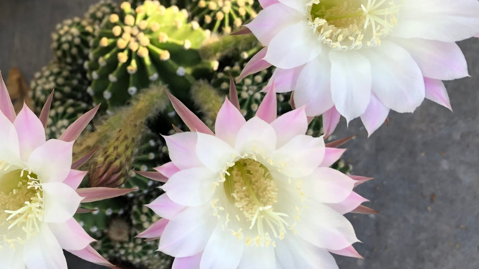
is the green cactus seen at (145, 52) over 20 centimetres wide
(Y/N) N.
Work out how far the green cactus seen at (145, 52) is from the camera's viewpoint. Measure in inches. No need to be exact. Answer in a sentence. The estimated depth of the green cactus seen at (145, 52) from the camera is 16 inches.
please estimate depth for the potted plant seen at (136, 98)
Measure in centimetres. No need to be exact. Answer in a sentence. The estimated depth of the potted plant seen at (136, 98) from the camera is 41 centimetres.
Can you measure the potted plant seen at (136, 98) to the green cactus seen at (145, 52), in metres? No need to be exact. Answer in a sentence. Measured in 3D, the distance from the potted plant seen at (136, 98) to the green cactus seen at (145, 52) is 0.03 metres.
